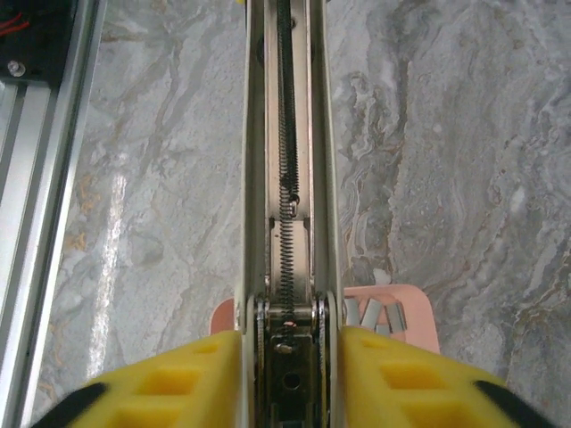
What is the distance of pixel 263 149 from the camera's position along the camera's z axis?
0.09m

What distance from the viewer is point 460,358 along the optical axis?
32.3cm

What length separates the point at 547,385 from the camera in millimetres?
327

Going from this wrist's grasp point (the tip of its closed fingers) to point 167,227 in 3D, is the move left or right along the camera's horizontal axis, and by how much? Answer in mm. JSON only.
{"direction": "left", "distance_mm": 111}

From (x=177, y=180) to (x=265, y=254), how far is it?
0.27 m

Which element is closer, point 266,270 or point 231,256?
point 266,270

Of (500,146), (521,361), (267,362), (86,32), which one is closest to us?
(267,362)

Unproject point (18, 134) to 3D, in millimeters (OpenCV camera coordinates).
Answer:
(-254, -76, 327)

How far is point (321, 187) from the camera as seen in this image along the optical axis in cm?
9.3

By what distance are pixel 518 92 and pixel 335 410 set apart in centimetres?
45.6

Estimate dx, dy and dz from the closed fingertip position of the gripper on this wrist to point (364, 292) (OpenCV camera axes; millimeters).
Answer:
(69, 35, 219)

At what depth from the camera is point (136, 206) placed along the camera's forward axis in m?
0.32

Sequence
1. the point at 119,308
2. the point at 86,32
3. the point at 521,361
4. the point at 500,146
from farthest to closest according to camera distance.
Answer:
the point at 500,146 → the point at 86,32 → the point at 521,361 → the point at 119,308

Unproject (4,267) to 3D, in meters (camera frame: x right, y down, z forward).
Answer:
(-0.243, 0.046, 0.298)

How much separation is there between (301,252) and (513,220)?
36.2 cm

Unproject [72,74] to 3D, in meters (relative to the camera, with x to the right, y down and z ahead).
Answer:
(-0.215, -0.141, 0.347)

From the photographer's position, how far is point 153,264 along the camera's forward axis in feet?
1.02

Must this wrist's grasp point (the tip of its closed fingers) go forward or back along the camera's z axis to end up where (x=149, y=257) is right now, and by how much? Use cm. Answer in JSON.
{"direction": "forward", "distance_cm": 21.9}

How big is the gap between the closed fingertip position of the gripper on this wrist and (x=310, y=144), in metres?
0.05

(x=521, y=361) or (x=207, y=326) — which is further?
(x=521, y=361)

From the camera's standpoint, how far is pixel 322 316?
0.08 meters

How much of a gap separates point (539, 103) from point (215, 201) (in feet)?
1.27

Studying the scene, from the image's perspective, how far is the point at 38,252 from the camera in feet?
1.00

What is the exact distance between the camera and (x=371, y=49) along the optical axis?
39.4cm

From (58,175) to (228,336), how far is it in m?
0.32

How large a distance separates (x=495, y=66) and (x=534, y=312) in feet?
0.92

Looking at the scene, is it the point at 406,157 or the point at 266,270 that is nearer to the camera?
the point at 266,270
